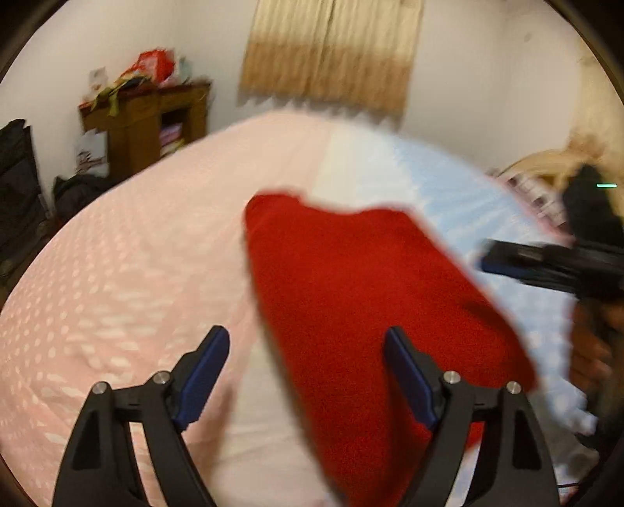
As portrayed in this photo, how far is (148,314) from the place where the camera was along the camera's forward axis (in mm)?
121

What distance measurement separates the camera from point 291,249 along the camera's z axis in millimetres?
179

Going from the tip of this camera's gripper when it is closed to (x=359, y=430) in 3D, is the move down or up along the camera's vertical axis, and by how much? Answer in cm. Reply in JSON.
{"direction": "down", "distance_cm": 4.3}

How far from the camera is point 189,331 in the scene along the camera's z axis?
0.120 metres

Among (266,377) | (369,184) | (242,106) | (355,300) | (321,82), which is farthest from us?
(242,106)

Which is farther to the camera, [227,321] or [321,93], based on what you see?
[321,93]

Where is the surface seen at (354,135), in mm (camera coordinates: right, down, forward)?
(149, -396, 639)

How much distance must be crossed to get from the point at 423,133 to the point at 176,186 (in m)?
2.366

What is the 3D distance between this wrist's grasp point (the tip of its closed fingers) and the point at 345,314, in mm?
25

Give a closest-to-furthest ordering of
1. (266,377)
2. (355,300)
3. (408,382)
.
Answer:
(408,382) < (266,377) < (355,300)

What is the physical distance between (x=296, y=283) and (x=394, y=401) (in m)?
0.093

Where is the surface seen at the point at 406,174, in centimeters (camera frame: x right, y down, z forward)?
(20.5, -18.7, 42.9)

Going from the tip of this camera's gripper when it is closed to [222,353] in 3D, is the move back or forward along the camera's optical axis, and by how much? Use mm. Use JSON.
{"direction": "back", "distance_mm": 36}

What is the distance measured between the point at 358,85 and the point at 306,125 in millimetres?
1563

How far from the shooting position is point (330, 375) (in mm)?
110

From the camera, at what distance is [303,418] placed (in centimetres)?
10.2

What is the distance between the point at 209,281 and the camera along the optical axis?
0.493 ft

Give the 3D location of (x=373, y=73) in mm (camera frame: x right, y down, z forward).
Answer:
(588, -1684, 1516)

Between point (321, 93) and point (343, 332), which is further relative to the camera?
point (321, 93)

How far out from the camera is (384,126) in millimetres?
1888

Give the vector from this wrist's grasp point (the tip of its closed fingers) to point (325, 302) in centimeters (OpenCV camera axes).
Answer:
(1.2, -1.2, 1.3)

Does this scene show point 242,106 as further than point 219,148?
Yes

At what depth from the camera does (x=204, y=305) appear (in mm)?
136

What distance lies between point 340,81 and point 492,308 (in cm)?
219.2

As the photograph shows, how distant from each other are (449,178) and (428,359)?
580mm

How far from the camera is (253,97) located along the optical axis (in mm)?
1837

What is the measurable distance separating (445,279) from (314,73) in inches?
86.77
